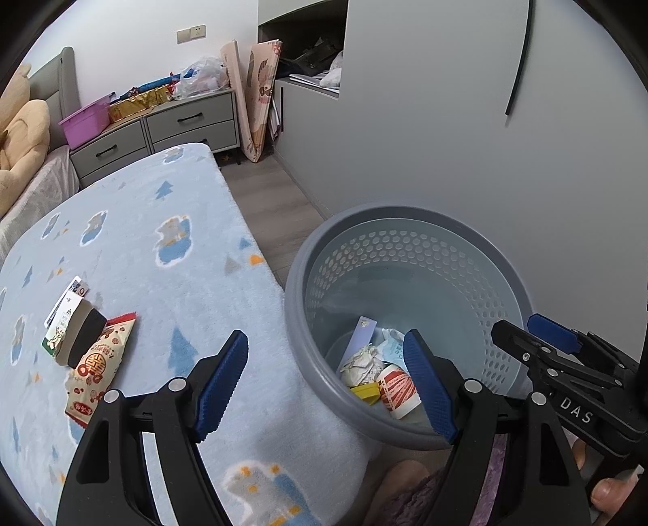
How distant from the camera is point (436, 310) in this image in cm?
36.2

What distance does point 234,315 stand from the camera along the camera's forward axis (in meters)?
0.211

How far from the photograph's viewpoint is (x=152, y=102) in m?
0.841

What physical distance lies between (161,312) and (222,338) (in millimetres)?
74

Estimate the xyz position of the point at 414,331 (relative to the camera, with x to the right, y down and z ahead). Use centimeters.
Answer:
(4.2, 2.6, 11.0)

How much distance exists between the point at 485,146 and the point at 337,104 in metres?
0.502

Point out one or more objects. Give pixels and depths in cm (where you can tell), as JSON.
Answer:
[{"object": "grey perforated trash basket", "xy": [308, 291]}, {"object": "grey wardrobe wall", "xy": [486, 142], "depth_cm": 30.2}, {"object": "blue blanket", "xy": [170, 291], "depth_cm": 21.9}, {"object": "purple bin", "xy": [87, 119]}, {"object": "snack wrapper", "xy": [97, 364]}]

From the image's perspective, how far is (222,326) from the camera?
0.203 meters

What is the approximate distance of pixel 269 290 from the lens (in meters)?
0.230

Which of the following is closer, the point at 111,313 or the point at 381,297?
the point at 111,313

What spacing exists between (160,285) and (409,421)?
386 mm

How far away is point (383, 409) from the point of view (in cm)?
34.7

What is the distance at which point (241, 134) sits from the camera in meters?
1.134

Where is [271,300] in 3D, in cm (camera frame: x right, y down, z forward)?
(-4.9, 2.2, 22.3)

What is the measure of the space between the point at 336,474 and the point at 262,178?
1.308 metres

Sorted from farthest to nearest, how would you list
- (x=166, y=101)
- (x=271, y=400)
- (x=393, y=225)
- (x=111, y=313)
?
(x=166, y=101), (x=393, y=225), (x=111, y=313), (x=271, y=400)

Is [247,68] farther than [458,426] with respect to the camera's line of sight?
Yes

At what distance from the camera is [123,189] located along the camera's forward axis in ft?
1.127
